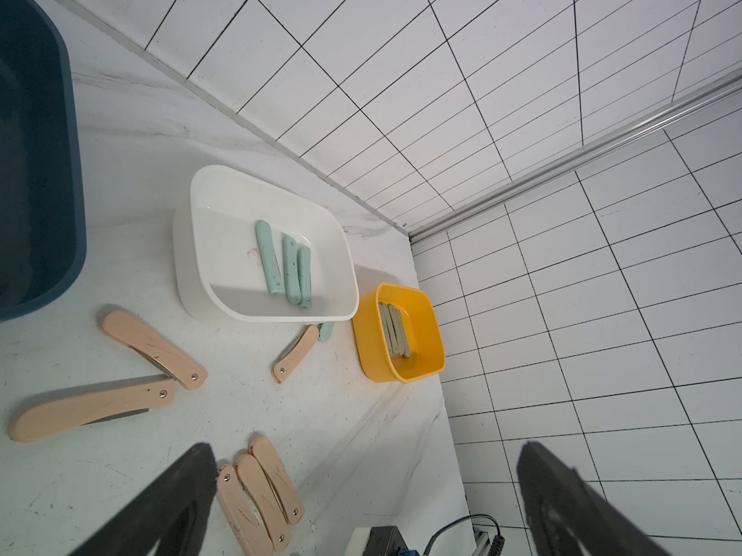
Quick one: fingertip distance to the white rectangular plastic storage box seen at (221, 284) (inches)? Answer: 12.3 inches.
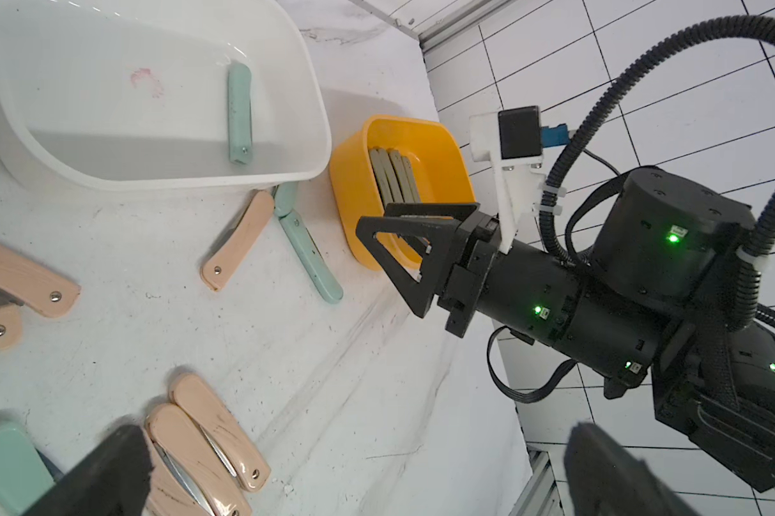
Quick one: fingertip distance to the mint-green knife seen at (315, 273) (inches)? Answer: 12.7 inches.
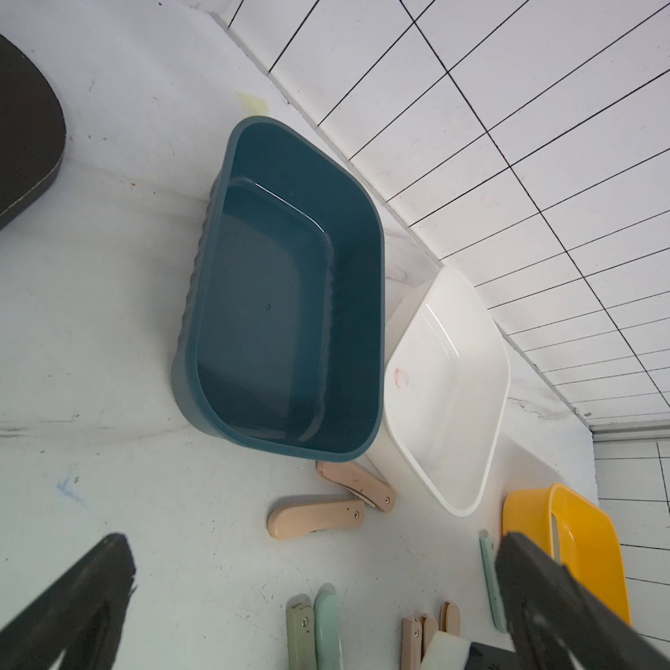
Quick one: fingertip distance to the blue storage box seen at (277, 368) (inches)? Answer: 9.1 inches.
